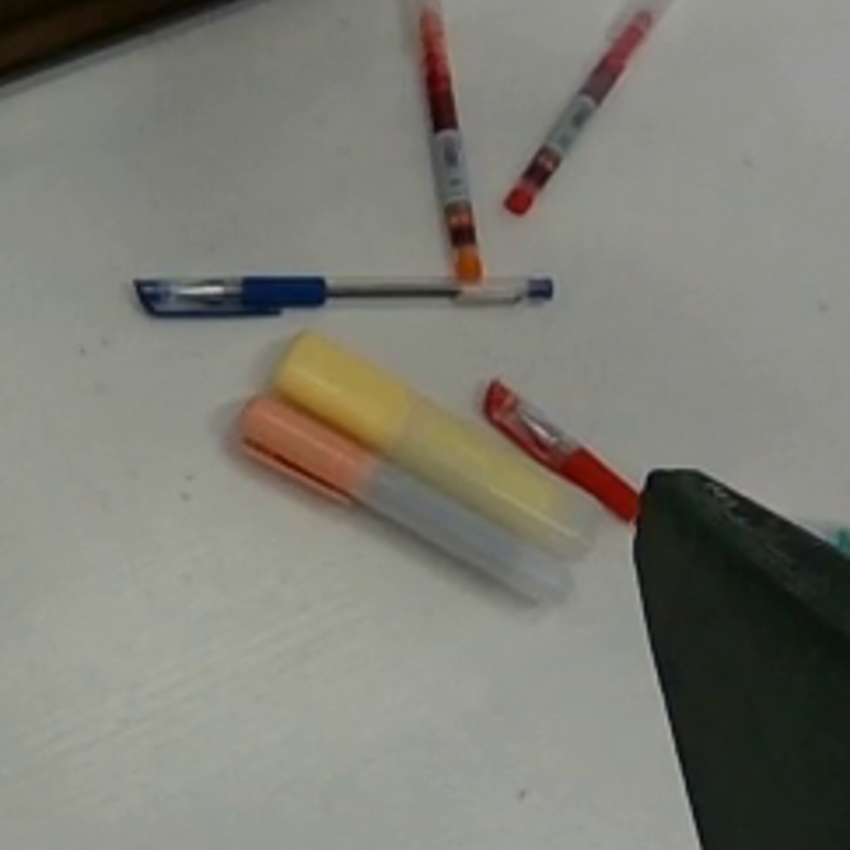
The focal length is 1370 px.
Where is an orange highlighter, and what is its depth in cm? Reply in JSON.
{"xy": [302, 449], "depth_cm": 43.2}
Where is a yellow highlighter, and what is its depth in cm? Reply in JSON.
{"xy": [330, 383], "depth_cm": 44.4}
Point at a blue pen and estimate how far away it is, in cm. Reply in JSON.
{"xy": [169, 295], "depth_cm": 45.8}
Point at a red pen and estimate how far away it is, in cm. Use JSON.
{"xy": [540, 442], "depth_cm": 46.4}
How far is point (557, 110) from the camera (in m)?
0.527
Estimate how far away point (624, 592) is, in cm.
45.2
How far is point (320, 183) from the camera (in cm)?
49.4
